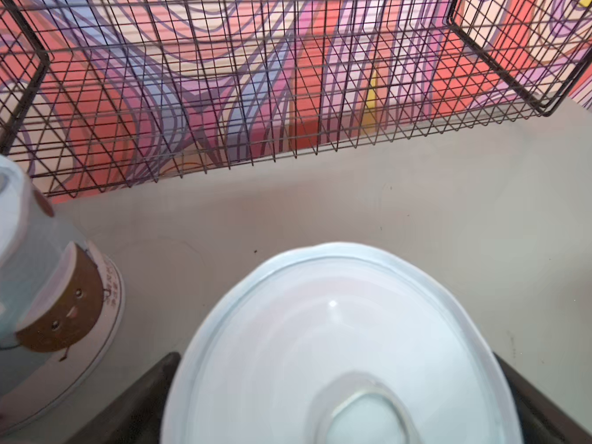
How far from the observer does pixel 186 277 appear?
155mm

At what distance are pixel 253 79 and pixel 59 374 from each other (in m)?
0.297

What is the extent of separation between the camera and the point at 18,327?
0.328ft

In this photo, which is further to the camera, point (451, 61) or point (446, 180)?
point (451, 61)

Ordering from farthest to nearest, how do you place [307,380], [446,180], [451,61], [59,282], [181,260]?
[451,61]
[446,180]
[181,260]
[59,282]
[307,380]

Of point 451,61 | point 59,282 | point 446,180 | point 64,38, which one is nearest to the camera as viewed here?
point 59,282

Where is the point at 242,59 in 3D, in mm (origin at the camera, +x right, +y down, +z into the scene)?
(-55, -164, 315)

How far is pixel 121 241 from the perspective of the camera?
169 millimetres

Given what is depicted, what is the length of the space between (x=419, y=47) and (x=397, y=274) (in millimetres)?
365

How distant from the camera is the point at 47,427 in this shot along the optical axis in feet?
0.405

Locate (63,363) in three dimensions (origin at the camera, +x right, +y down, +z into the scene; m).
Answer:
(-0.081, 0.046, 0.119)

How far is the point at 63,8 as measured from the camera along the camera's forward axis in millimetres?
255

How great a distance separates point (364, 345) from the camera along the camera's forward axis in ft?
0.239

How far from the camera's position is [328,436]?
0.064m

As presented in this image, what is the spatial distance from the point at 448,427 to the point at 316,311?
3.7 centimetres

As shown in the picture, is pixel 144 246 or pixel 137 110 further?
pixel 137 110

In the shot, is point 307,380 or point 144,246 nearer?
point 307,380

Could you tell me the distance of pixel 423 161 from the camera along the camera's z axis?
7.54 inches

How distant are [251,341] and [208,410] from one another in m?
0.015

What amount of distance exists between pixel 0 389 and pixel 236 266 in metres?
0.084

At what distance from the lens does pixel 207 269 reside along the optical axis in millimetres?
156

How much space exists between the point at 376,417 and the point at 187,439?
1.54 inches

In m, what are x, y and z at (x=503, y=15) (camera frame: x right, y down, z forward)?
(0.266, -0.247, 0.334)
